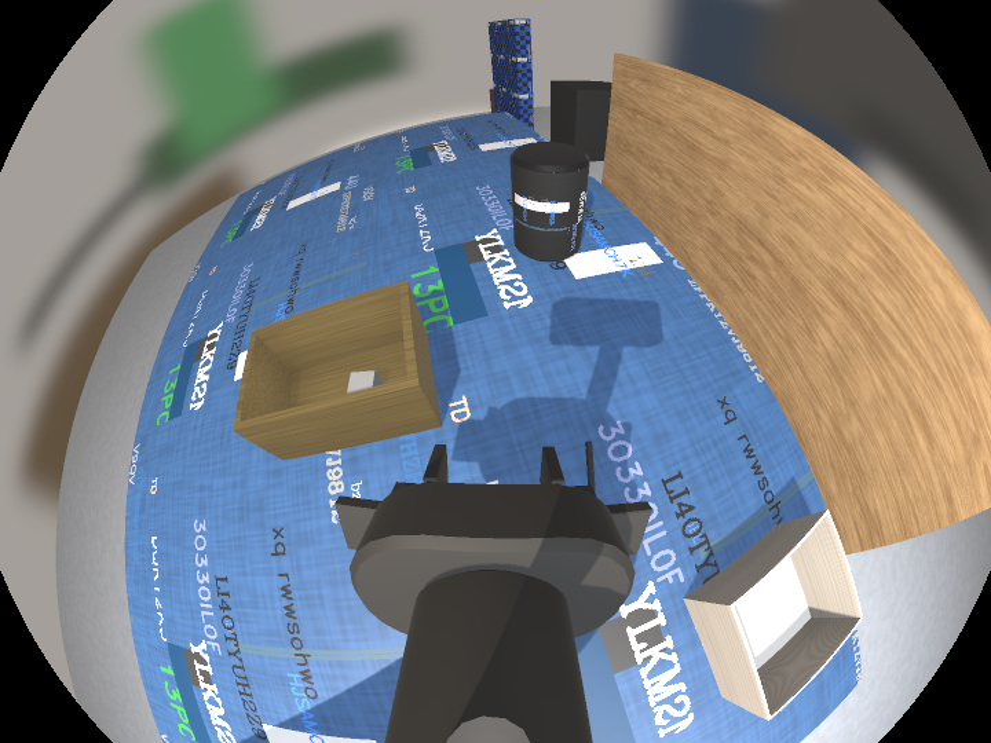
Question: Which is nearer to the fingertips of the gripper, the cube near (364, 380) or the bin near (771, 607)?
Answer: The cube.

Question: Give the two-axis move, ignoring depth, that centers the gripper on the can near (548, 198). Answer in centimeters.
Answer: 4.6 cm right; 16.0 cm up.

Question: Along the line the hand is pointing, how far ahead of the fingertips does the bin near (324, 369) lie (centimeters)?
Answer: 12.9 cm.

Question: distance left right from fingers to the bin near (324, 369) (centimeters)?
Answer: 15.7 cm left.

Question: Left/right offset of the spot at pixel (342, 235) with respect to the end effector (centimeters)?
Answer: 21.2 cm left.

Question: which closer to fingertip, the spot at pixel (680, 358) or the spot at pixel (753, 379)
Answer: The spot at pixel (680, 358).

